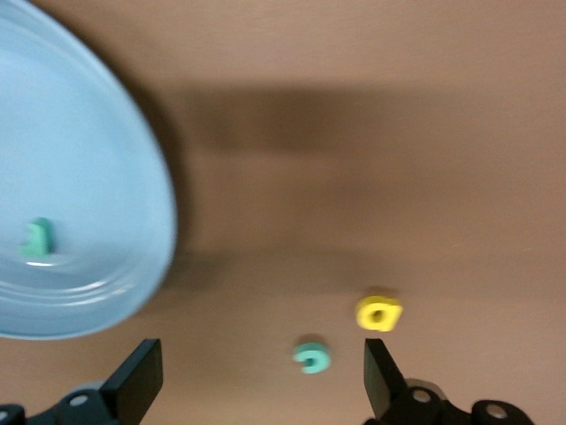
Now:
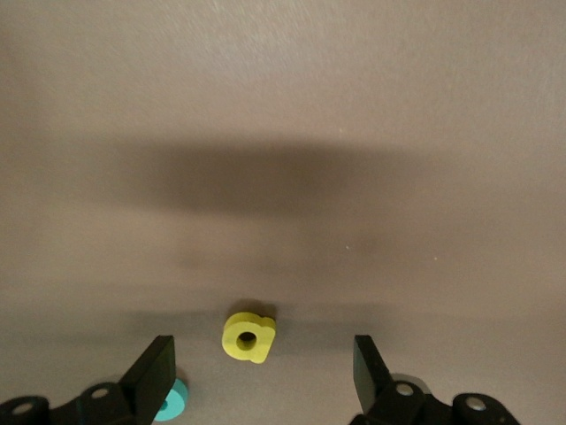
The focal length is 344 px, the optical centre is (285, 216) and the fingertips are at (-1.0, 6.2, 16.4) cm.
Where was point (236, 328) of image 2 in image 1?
[369, 308]
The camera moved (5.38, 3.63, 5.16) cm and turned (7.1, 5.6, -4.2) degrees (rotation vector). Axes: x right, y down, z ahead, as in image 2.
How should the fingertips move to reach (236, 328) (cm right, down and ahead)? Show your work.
Match in image 1: (369, 308)
Lens distortion: small
Without the rotation = (369, 308) rotated by (-7.1, -5.6, 4.2) degrees = (328, 358)
Shift in x = 328 - 236 = 92 px
Pixels from centre = 328 - 285 = 43 px
Depth = (focal length * move right - pixels from centre * move ahead) / shift = (344 * 5.38 - 43 * 5.16) / 92 = (1850.72 - 221.88) / 92 = 1628.84 / 92 = 17.7 cm
Right of the camera = (x - centre x) * depth / focal length = (236 - 285) * 17.7 / 344 = -2.5 cm
Down from the camera = (y - centre y) * depth / focal length = (328 - 216) * 17.7 / 344 = 5.8 cm
From the fingertips = (right, down, depth) - fingertips = (-2.5, 5.8, 17.7) - (-1.0, 6.2, 16.4) = (-1.5, -0.4, 1.3) cm
Between the fingers? maybe
